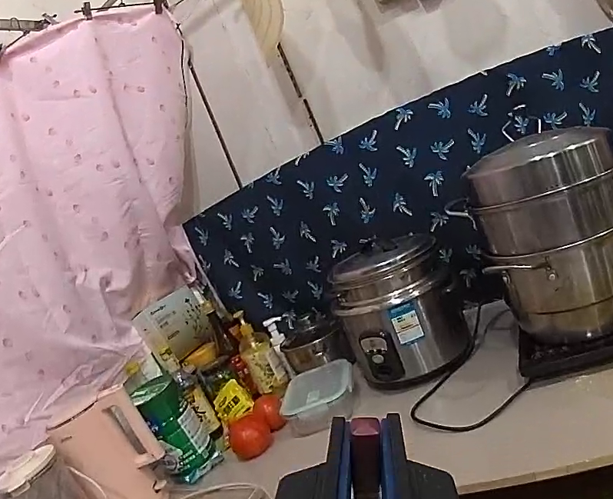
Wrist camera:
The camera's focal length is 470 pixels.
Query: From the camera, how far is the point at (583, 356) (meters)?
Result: I'd estimate 0.644 m.
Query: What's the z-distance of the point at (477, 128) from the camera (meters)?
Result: 0.981 m, roughly.
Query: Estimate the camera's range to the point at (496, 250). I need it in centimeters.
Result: The depth is 72.7 cm.
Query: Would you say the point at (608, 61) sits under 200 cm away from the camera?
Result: Yes
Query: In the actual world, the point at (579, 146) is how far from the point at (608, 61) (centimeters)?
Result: Straight line: 43.0 cm.
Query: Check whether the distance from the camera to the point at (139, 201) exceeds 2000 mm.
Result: No
